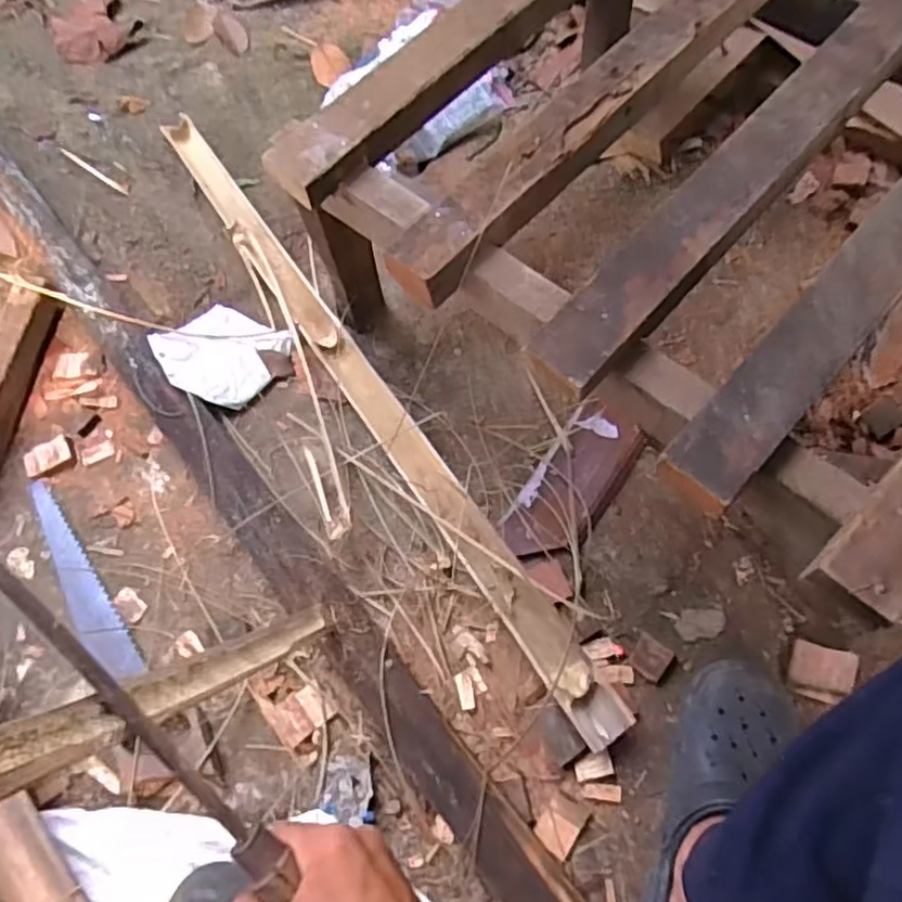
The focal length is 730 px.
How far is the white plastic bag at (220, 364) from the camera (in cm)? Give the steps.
Opposite edges: (149, 333), (270, 383)
Physical size ≈ 16.8 cm
Size in pixels = √((270 − 149)² + (383 − 333)²) = 131 px
Depth = focal length × physical size / size in pixels = 730 × 16.8 / 131 = 93.6 cm
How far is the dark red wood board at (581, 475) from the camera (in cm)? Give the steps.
Opposite edges: (619, 417), (520, 558)
Physical size ≈ 19.9 cm
Size in pixels = √((619 − 520)² + (558 − 417)²) = 172 px
Depth = focal length × physical size / size in pixels = 730 × 19.9 / 172 = 84.5 cm
